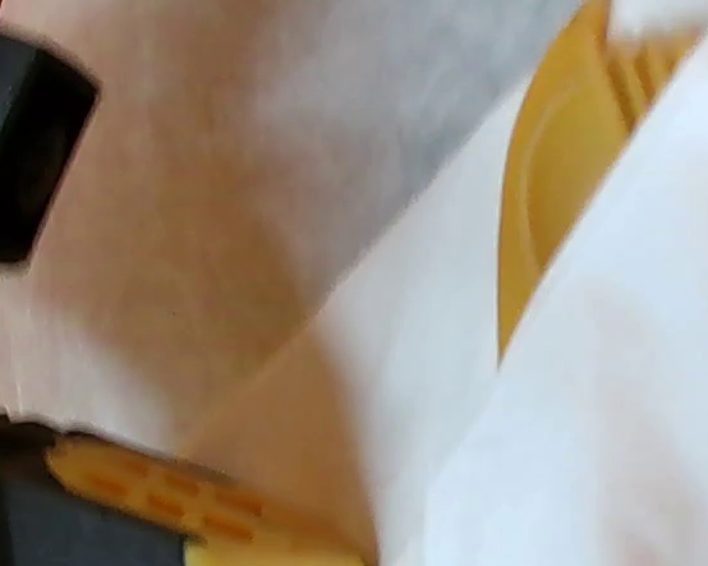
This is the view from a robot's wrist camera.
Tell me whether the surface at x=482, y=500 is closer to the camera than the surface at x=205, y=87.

yep

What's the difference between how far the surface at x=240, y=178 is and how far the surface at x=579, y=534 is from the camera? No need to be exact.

approximately 10 centimeters

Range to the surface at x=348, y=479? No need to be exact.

approximately 16 centimeters

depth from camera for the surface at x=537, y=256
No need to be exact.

approximately 12 centimeters

